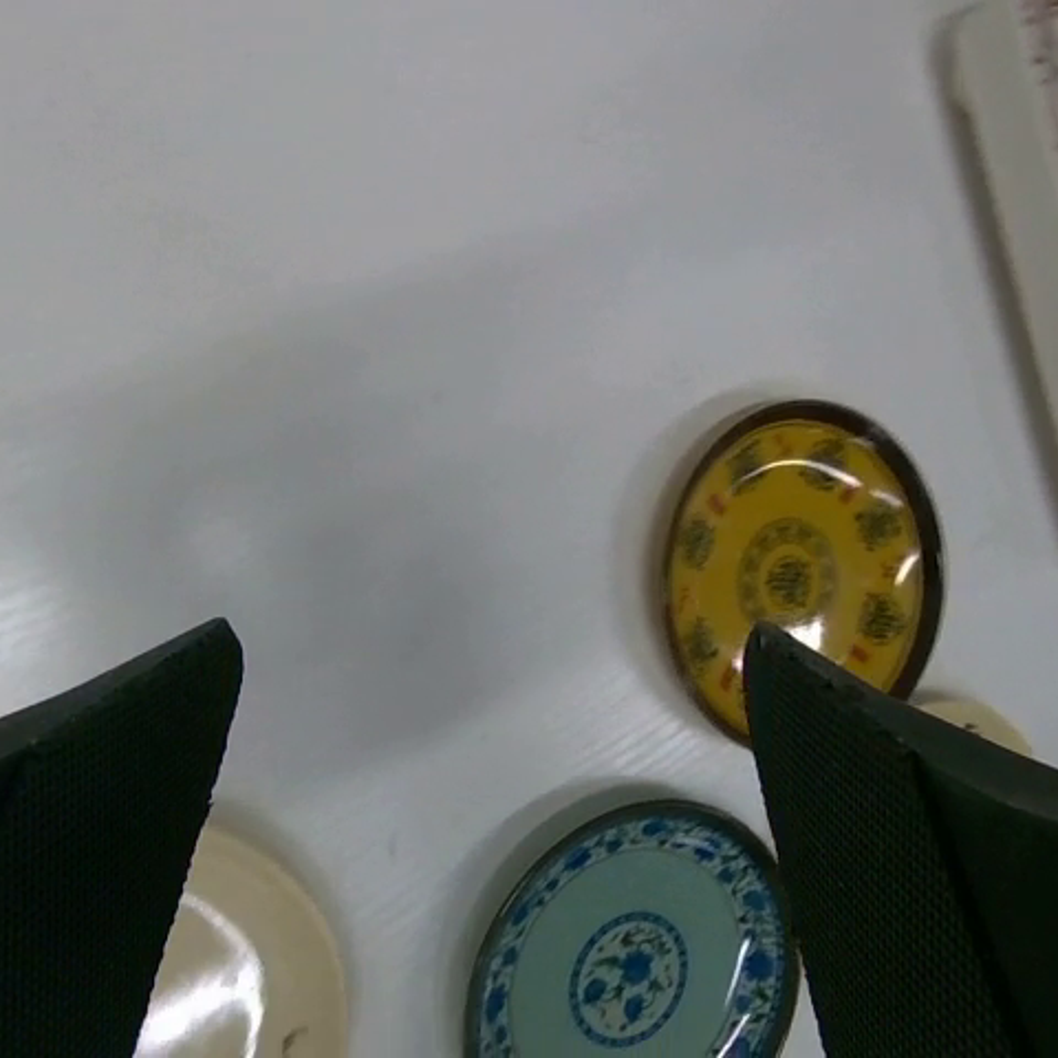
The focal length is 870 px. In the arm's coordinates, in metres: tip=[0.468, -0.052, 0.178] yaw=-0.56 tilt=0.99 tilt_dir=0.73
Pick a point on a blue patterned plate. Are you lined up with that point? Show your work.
Blue patterned plate: pixel (640, 942)
Spot straight below the gripper: (324, 603)
Offset right in the image ≈ 0.128 m
Offset up in the image ≈ -0.136 m
Image right, in the arm's axes = (cos(yaw), sin(yaw)) = (cos(-0.56), sin(-0.56)) = (0.847, -0.531)
Image up, in the arm's axes = (-sin(yaw), cos(yaw)) = (0.531, 0.847)
Move = offset right × image right + offset up × image up = 0.128 × (0.847, -0.531) + (-0.136) × (0.531, 0.847) = (0.036, -0.183) m
Target = tip + move = (0.468, -0.052) + (0.036, -0.183) = (0.504, -0.235) m
Distance to move = √(0.036² + (-0.183)²) = 0.187 m
Lined up (within 0.02 m)? 0.187 ≥ 0.02, so no
